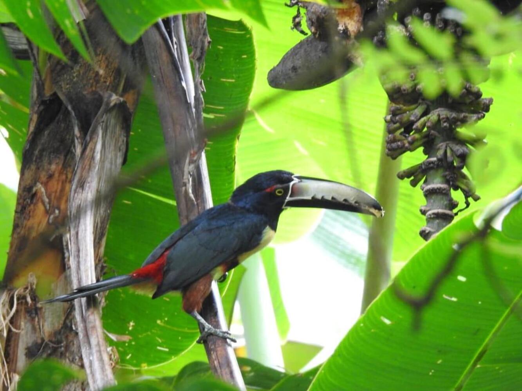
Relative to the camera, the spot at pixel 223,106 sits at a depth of 126.8 cm.
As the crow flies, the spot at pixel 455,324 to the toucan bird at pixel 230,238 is 36.2 cm.
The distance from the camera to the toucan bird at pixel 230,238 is 116.5 cm.
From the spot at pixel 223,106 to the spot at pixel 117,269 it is 23.5 cm.
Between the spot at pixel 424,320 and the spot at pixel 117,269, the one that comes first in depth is the spot at pixel 424,320.
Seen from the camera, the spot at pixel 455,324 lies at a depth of 86.3 cm.
